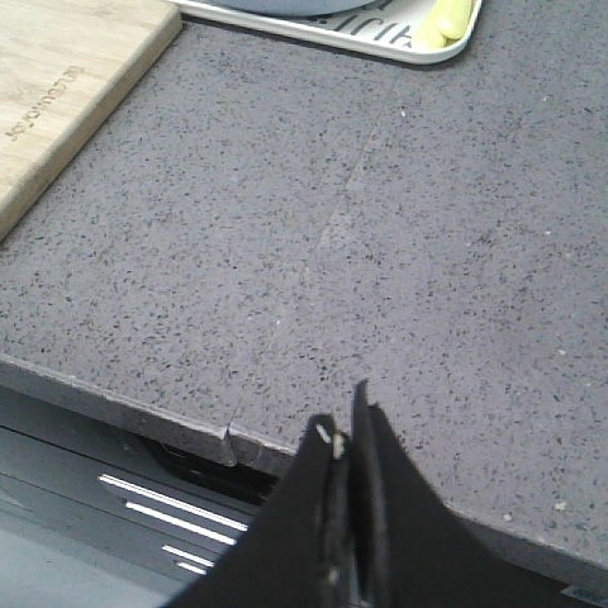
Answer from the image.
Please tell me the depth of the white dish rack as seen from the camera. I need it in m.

roughly 0.445m

